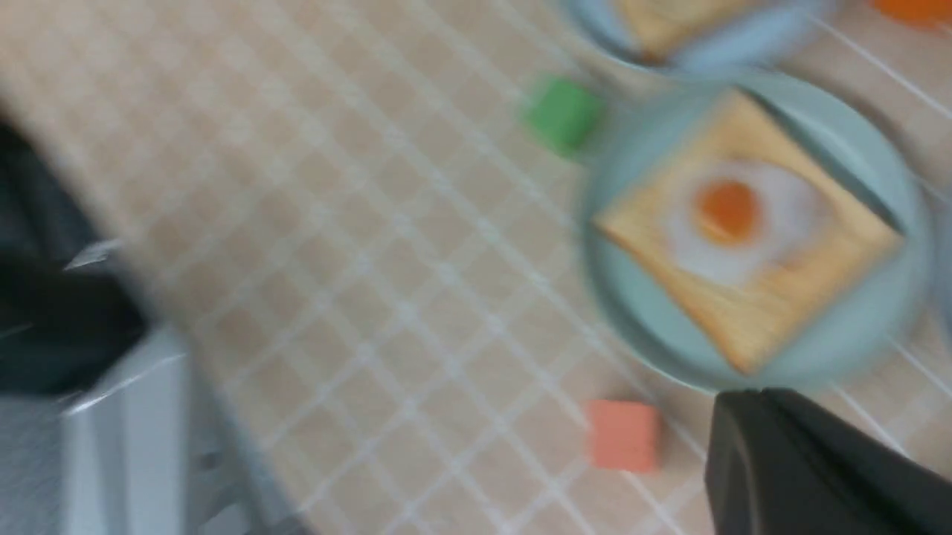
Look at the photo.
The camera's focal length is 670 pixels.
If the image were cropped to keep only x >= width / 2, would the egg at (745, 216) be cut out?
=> no
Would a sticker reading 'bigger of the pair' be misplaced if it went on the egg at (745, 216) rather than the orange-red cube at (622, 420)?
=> no
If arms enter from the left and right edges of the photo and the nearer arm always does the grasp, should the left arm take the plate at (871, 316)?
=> no
